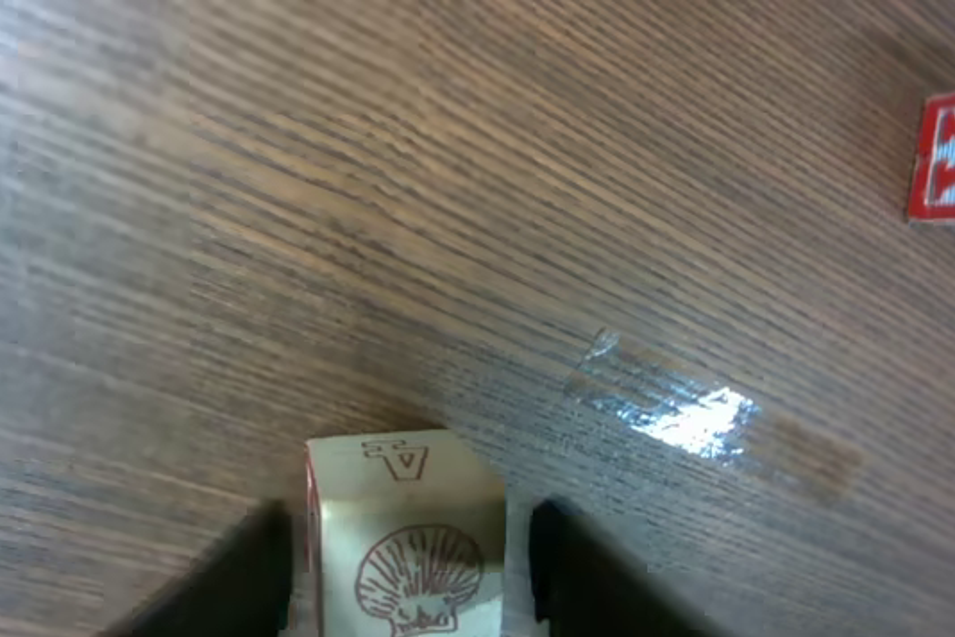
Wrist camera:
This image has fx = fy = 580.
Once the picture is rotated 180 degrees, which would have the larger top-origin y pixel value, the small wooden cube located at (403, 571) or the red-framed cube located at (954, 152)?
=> the red-framed cube
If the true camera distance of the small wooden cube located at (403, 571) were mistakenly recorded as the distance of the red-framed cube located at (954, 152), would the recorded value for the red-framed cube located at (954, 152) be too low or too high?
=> too low
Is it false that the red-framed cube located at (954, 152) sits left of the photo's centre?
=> yes
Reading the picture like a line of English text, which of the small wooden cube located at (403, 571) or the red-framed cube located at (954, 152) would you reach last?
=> the red-framed cube
